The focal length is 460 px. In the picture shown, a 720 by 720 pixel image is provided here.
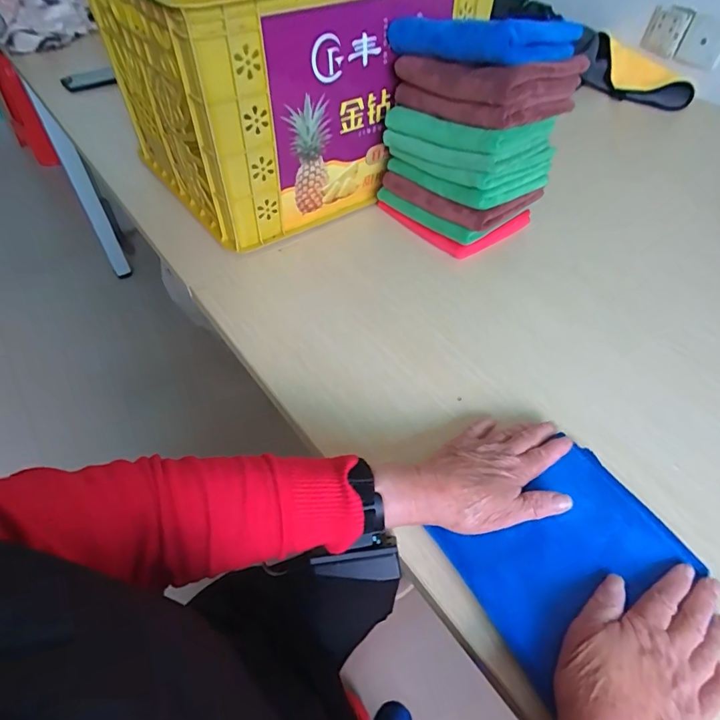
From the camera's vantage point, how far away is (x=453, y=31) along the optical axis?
551 mm

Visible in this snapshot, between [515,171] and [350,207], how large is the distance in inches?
10.26

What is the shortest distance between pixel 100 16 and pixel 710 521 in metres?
1.05

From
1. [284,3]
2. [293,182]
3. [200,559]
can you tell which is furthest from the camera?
[293,182]

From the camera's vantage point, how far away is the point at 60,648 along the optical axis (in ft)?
0.54

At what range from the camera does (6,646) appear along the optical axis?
156 mm

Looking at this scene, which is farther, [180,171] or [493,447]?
[180,171]

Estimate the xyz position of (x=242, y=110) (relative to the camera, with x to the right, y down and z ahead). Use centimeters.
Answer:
(-13.7, -29.0, 53.7)

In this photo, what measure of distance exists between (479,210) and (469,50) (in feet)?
0.60

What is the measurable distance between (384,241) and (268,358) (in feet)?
0.93

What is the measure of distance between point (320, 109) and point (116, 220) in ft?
5.66

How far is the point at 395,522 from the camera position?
349 millimetres

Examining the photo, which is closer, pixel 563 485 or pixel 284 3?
pixel 563 485

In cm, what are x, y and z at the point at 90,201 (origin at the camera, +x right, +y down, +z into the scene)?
(-109.3, -64.3, 187.0)

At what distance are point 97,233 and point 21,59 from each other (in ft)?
2.06

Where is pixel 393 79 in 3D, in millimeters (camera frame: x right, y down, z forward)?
(45, -385, 633)

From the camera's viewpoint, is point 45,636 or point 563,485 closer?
point 45,636

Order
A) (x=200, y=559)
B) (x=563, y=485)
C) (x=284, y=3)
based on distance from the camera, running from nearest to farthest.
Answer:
(x=200, y=559) < (x=563, y=485) < (x=284, y=3)

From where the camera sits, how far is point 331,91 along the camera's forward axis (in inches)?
23.59

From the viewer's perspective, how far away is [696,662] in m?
0.32

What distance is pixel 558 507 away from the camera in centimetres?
37.9

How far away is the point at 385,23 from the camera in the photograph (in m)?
0.60

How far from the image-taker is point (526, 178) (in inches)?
25.31
